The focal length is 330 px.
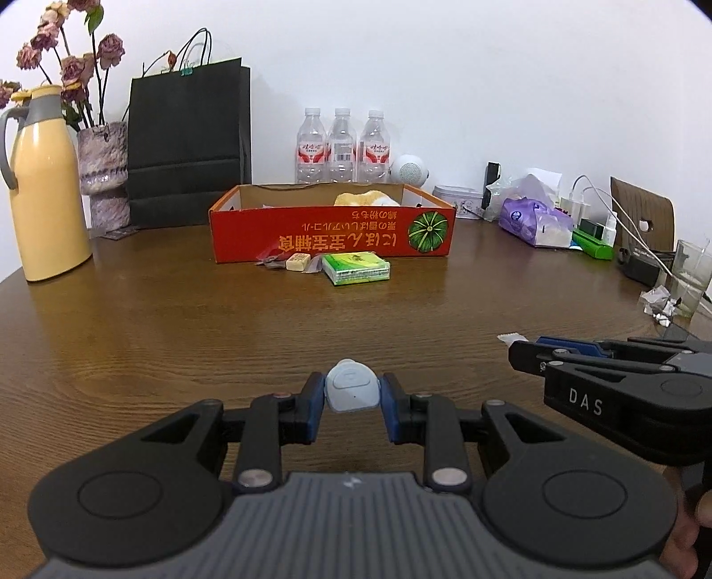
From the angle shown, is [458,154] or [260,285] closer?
[260,285]

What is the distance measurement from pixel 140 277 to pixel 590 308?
0.58m

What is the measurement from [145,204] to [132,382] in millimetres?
512

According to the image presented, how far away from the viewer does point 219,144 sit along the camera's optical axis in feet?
1.78

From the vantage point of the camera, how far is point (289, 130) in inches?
25.88

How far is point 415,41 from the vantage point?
0.58 meters

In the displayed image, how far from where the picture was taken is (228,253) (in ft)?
1.35

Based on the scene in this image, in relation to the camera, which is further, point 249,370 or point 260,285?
point 260,285

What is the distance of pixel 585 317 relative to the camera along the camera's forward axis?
0.33 m

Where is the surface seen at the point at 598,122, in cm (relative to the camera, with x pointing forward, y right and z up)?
(69.6, 74.0, 53.6)

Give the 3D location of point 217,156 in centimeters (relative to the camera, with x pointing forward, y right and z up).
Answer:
(55.4, -25.9, 27.1)

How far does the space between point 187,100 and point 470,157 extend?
2.141 ft

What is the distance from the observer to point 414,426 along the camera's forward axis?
0.312ft

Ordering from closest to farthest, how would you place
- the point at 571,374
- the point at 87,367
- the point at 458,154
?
1. the point at 571,374
2. the point at 87,367
3. the point at 458,154

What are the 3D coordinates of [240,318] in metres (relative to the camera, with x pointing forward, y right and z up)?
(0.300, -0.107, -0.018)

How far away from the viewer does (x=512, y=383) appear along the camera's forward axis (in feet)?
0.76

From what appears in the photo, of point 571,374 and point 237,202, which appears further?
point 237,202

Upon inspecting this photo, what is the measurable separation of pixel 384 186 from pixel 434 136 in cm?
22.0

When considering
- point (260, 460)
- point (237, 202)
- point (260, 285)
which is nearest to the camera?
point (260, 460)

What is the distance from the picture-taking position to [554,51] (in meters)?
0.59

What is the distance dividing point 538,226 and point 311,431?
1.943ft

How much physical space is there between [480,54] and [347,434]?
2.790ft

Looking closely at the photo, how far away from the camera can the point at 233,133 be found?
1.764 feet
